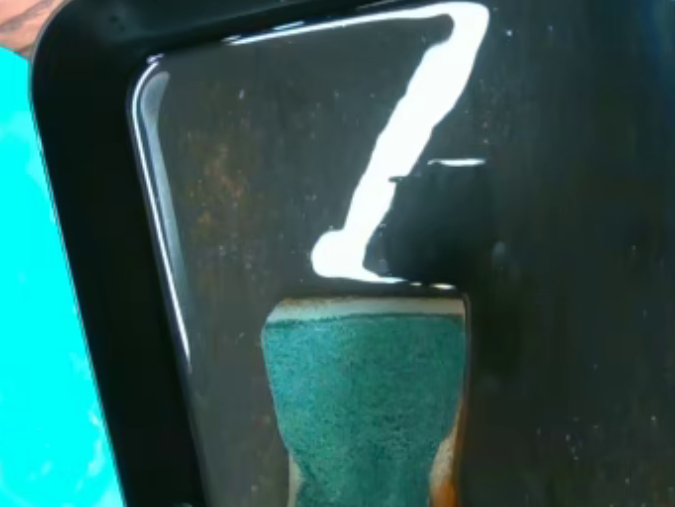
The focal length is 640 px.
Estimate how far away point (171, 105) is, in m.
0.198
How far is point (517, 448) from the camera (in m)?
0.200
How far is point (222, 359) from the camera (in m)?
0.210
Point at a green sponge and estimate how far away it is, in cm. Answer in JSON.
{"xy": [367, 438], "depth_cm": 18.0}
